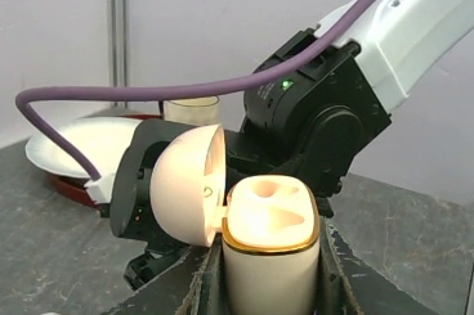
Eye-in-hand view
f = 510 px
the beige case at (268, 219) fingertip range: 30 mm.
